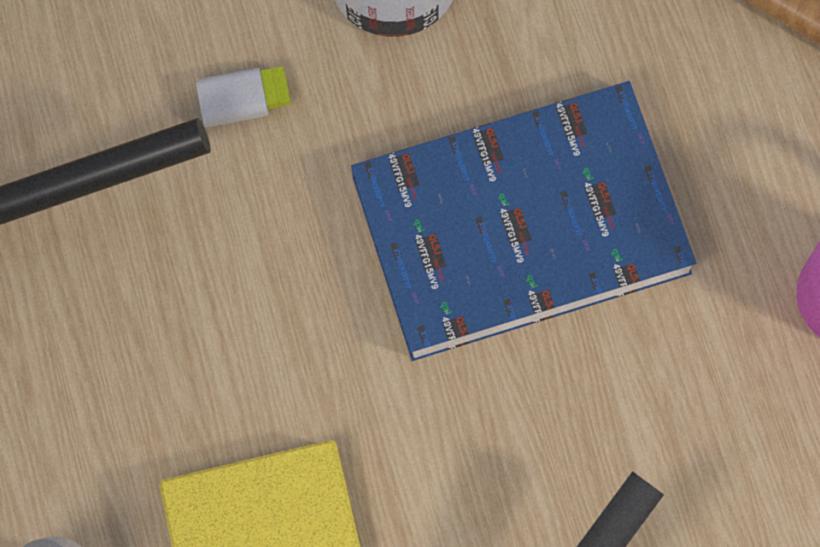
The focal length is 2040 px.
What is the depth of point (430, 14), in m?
1.260
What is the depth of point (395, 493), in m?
1.205
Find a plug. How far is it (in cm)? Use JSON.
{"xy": [242, 95], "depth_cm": 125.6}
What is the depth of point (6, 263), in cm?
124.7
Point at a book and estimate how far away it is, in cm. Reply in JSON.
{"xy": [522, 220], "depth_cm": 122.3}
